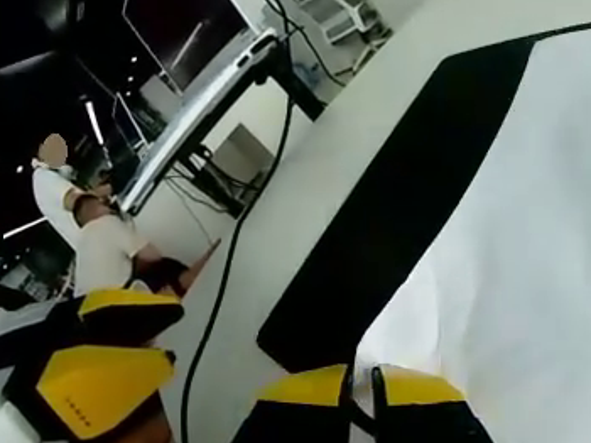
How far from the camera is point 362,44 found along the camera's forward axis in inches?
111.16

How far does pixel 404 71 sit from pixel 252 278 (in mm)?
282

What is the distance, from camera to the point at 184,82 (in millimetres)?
599

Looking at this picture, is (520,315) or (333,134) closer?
(520,315)

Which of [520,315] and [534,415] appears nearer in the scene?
[534,415]

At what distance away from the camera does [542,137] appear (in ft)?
0.514

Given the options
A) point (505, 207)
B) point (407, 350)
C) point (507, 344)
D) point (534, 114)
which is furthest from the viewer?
point (534, 114)

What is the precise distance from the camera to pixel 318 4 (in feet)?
9.003

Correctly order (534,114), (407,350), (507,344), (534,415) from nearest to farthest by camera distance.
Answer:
(534,415) < (507,344) < (407,350) < (534,114)

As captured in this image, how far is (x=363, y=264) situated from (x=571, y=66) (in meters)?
0.195

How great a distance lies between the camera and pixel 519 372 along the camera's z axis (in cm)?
9.8

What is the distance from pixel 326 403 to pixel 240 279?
9.52 inches

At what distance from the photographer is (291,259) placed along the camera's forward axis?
0.275 metres

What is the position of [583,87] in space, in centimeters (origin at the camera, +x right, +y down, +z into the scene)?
(16.8, -8.2, 15.0)

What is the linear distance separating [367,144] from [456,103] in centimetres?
9.1

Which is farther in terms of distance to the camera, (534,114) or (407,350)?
(534,114)

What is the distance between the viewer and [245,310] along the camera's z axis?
0.276m

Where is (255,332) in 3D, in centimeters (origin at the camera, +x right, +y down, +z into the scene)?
(-3.0, 7.8, 24.5)

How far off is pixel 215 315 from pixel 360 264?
0.160 m

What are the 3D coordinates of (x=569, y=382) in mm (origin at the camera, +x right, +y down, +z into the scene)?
(85, 54, 80)

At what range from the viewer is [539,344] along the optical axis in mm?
98

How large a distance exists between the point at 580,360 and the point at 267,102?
1.878 metres

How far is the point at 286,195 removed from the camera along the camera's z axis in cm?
36.9
